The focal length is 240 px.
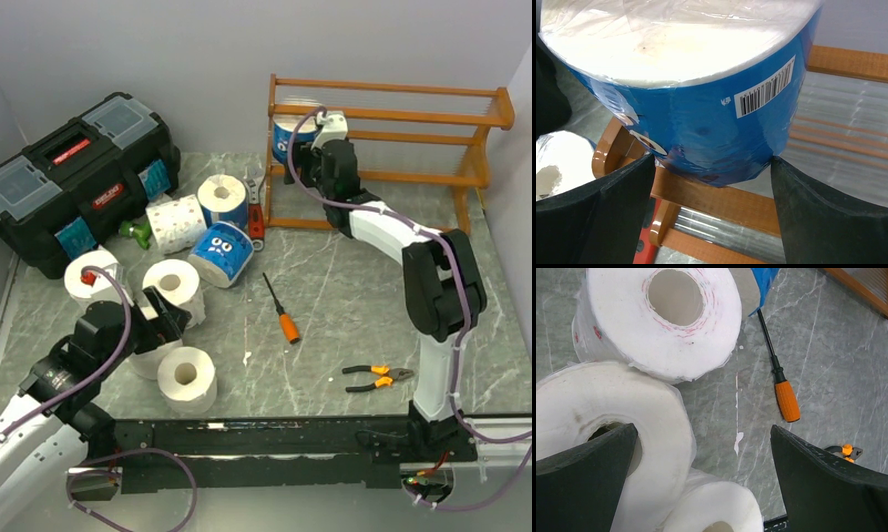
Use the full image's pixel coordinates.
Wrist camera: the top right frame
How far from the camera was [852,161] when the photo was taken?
29.3cm

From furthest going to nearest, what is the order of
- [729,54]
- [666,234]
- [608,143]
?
[666,234], [608,143], [729,54]

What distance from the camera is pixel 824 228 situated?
70 mm

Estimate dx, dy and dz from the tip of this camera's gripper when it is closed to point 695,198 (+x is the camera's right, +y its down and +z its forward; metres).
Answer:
(-0.010, 0.024, 0.002)

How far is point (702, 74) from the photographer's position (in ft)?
0.220

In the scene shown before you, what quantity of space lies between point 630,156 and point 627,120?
8.7 cm

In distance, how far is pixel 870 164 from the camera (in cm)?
28.8

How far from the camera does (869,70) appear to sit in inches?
6.67

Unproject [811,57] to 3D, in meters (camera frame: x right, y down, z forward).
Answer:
(0.077, -0.058, 0.181)

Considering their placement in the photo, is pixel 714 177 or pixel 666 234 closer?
pixel 714 177

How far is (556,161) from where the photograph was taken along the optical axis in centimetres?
24.9

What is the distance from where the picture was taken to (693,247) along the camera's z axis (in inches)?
10.37

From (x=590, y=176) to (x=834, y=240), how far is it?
231mm

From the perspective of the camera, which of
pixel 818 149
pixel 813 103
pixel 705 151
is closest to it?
pixel 705 151

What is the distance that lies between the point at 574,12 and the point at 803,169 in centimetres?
28.5

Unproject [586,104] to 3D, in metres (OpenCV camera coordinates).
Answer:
(-0.213, -0.047, 0.411)

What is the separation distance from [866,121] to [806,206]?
28.9cm

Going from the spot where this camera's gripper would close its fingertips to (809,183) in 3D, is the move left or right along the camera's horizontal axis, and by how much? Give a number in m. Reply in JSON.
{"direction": "right", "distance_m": 0.040}

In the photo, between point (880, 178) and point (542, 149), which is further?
point (880, 178)

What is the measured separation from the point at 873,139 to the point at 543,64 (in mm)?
521

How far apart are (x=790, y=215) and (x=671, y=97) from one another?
7.4cm

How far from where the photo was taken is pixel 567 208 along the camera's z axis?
0.227ft

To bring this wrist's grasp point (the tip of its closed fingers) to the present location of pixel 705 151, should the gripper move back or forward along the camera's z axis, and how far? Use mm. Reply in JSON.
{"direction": "back", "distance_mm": 47}

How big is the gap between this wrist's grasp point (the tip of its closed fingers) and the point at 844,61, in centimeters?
12.6

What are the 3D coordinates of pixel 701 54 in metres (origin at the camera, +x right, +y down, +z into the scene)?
(-0.003, -0.023, 0.070)

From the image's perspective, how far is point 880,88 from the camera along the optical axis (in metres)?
0.327

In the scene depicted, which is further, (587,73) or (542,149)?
(542,149)
